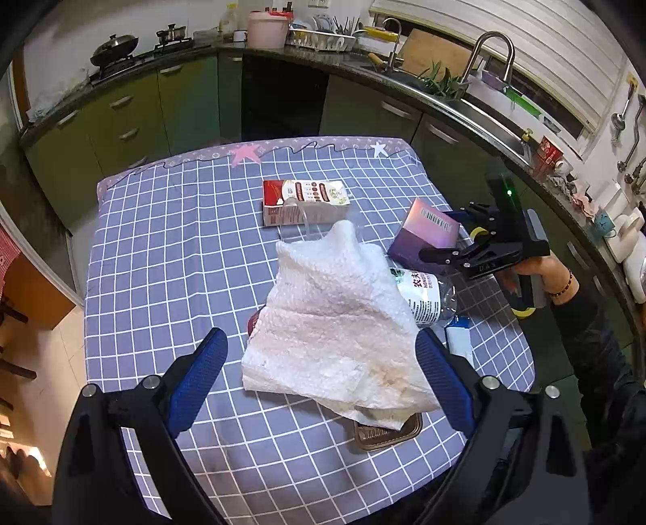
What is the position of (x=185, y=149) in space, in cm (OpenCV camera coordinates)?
(-91.1, -76.7, 135.5)

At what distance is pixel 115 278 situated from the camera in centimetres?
23.7

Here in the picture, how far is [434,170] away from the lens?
744 mm

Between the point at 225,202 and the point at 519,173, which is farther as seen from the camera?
the point at 519,173

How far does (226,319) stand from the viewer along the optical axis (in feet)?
0.80

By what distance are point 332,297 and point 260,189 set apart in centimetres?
25.4

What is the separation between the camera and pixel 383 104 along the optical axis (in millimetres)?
695

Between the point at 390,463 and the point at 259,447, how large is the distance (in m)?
0.13

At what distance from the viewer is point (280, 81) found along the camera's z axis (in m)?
0.91

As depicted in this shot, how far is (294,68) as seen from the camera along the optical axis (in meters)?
0.82

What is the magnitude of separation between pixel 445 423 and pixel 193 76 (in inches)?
68.78

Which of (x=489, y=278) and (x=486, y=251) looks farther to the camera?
(x=489, y=278)

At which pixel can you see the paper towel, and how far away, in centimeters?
(335, 327), 17.4 centimeters

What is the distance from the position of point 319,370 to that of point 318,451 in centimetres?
9.5

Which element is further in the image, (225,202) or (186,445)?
(225,202)

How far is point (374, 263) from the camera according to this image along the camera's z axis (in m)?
0.18

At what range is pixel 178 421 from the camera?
0.200ft

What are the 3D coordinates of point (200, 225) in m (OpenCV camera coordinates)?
(-0.162, -0.052, 0.302)
